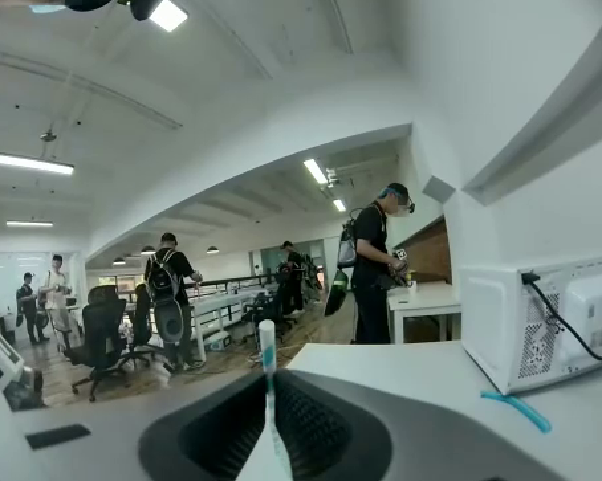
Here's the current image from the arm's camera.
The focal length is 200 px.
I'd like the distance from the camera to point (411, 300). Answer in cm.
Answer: About 129.6 cm
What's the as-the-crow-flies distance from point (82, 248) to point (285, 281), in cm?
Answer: About 536.6 cm
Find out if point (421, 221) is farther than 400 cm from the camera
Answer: No
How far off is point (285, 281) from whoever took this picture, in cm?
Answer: About 312.8 cm
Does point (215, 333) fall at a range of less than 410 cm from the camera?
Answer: Yes
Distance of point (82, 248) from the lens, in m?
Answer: About 3.384 m
